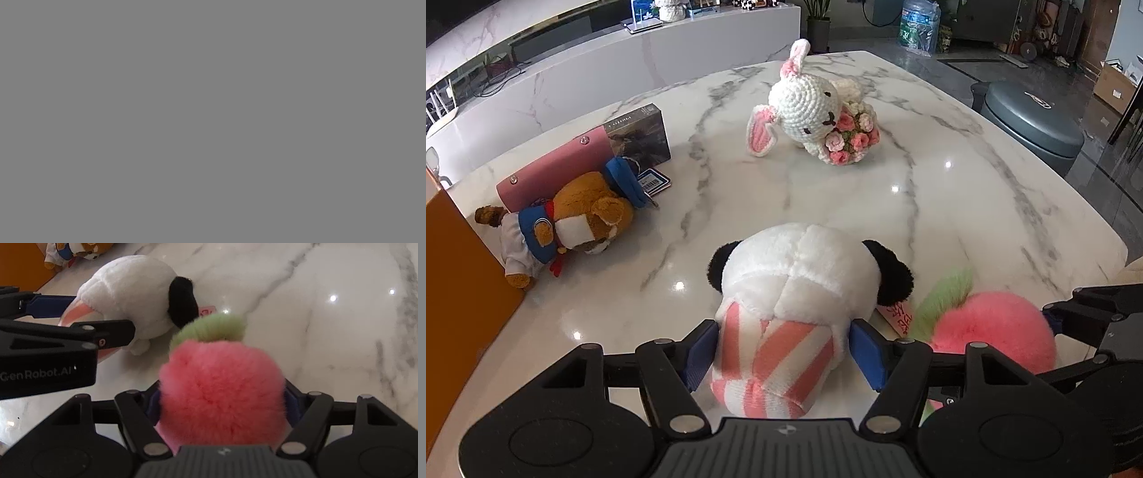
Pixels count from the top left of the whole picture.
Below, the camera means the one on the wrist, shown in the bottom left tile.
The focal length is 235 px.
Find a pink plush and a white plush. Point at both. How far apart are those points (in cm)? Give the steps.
Pink plush: at (223, 383), depth ≈ 10.1 cm
White plush: at (126, 290), depth ≈ 15.2 cm
Offset in the image plane ≈ 8.4 cm
Depth offset = 15.2 - 10.1 = 5.1 cm
Distance = sqrt(offset in the image plane^2 + depth offset^2) = sqrt(8.4^2 + 5.1^2) = 9.8 cm
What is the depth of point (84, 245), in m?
0.253
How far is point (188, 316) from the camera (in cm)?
17.3
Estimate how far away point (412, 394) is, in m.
0.146
